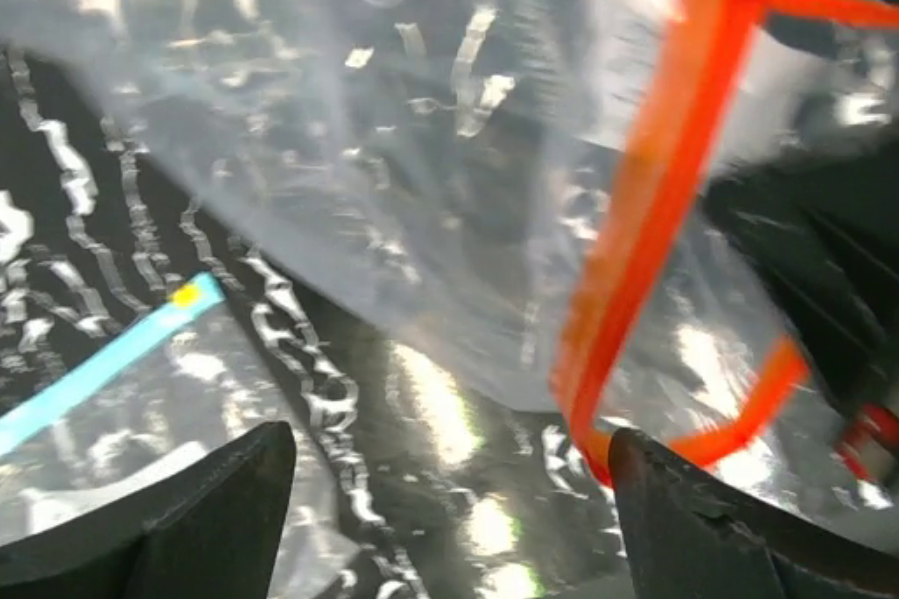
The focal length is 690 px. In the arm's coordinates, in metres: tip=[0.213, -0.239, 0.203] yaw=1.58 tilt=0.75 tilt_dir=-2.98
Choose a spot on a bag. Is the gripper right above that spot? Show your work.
Bag: at (467, 128)
Going straight down, the gripper lands at: (509, 348)
Error right in the picture ≈ -0.022 m
Error up in the picture ≈ 0.105 m
Picture right, in the arm's axes = (cos(yaw), sin(yaw)) = (cos(1.58), sin(1.58)) = (-0.009, 1.000)
Picture up, in the arm's axes = (-sin(yaw), cos(yaw)) = (-1.000, -0.009)
Move = error right × picture right + error up × picture up = -0.022 × (-0.009, 1.000) + 0.105 × (-1.000, -0.009) = (-0.105, -0.023) m
Target = tip + move = (0.213, -0.239) + (-0.105, -0.023) = (0.108, -0.262) m
Length of the move = √((-0.105)² + (-0.023)²) = 0.107 m
Lined up (within 0.02 m)? 0.107 ≥ 0.02, so no
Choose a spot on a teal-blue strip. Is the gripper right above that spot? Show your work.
Teal-blue strip: at (30, 417)
Going straight down, the gripper lands at: (509, 348)
Error right in the picture ≈ -0.275 m
Error up in the picture ≈ -0.049 m
Picture right, in the arm's axes = (cos(yaw), sin(yaw)) = (cos(1.58), sin(1.58)) = (-0.009, 1.000)
Picture up, in the arm's axes = (-sin(yaw), cos(yaw)) = (-1.000, -0.009)
Move = error right × picture right + error up × picture up = -0.275 × (-0.009, 1.000) + (-0.049) × (-1.000, -0.009) = (0.051, -0.275) m
Target = tip + move = (0.213, -0.239) + (0.051, -0.275) = (0.264, -0.514) m
Length of the move = √(0.051² + (-0.275)²) = 0.280 m
Lined up (within 0.02 m)? 0.280 ≥ 0.02, so no
